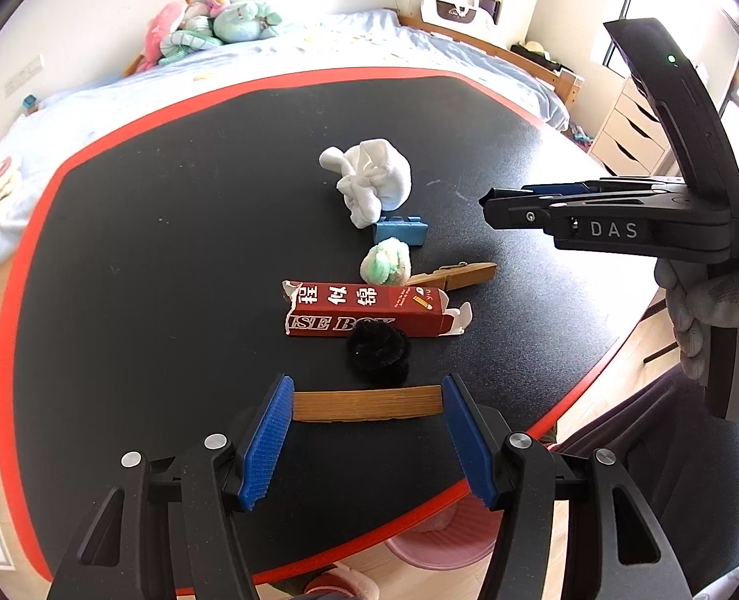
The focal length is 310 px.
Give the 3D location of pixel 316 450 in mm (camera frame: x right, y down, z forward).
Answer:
(-23, 65, 120)

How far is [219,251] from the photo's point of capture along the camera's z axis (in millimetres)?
172

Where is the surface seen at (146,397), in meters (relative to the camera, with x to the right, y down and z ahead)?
(-0.113, 0.049, 0.120)

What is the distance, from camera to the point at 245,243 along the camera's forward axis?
0.177 m

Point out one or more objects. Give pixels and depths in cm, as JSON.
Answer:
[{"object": "black fuzzy ball", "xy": [378, 352], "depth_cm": 13.1}, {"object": "flat wooden strip", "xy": [367, 403], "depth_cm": 12.4}, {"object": "torn red carton", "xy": [365, 309], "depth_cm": 14.4}]

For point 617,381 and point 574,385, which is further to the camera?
point 617,381

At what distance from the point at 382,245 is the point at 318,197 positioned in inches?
2.88

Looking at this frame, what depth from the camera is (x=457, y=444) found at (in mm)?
92

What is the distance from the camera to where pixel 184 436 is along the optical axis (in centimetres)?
11.4

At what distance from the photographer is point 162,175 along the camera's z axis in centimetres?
21.1

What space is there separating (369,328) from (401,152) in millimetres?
182

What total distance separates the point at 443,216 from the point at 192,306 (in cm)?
17.2

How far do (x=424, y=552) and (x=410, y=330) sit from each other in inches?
15.36

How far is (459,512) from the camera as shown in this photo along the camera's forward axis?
436 mm

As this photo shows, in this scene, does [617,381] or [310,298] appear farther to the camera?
[617,381]

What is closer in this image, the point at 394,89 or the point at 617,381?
the point at 394,89

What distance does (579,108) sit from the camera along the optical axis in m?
1.397

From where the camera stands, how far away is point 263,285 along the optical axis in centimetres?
16.2
